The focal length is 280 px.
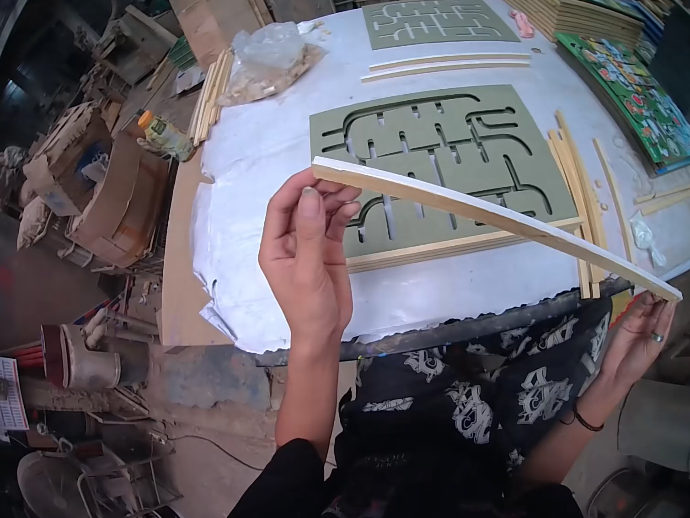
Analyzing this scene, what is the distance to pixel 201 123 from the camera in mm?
573

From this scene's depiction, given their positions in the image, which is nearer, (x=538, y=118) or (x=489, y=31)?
(x=538, y=118)

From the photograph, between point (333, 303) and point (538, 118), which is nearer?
point (333, 303)

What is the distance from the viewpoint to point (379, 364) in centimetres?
46.3

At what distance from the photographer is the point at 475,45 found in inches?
18.19

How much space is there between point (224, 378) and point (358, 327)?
3.272 ft

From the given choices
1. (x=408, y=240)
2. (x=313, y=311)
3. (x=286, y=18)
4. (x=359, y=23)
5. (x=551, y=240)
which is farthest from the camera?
(x=286, y=18)

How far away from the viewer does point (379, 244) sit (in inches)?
14.92

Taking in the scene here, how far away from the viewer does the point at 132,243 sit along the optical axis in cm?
92.9

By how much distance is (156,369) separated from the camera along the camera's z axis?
1.18 meters

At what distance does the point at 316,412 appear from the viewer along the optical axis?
28.5cm

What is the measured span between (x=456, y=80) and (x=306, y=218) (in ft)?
1.52

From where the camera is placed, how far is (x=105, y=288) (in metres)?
1.31

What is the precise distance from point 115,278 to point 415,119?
76.97 inches

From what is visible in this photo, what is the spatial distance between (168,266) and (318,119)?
1.344ft

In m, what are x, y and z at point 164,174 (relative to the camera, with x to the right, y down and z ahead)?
(-0.853, -0.391, 1.081)

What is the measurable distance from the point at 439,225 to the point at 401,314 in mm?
133

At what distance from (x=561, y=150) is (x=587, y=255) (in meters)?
0.34

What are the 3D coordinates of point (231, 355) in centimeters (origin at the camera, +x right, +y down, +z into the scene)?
(-49.9, 42.1, 111.2)

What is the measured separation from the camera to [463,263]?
1.230 ft

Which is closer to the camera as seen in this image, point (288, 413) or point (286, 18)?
point (288, 413)

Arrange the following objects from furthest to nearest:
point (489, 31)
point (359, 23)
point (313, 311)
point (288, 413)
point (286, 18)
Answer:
1. point (286, 18)
2. point (359, 23)
3. point (489, 31)
4. point (288, 413)
5. point (313, 311)

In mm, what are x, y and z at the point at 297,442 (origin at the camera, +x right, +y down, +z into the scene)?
(-62, 237, 303)
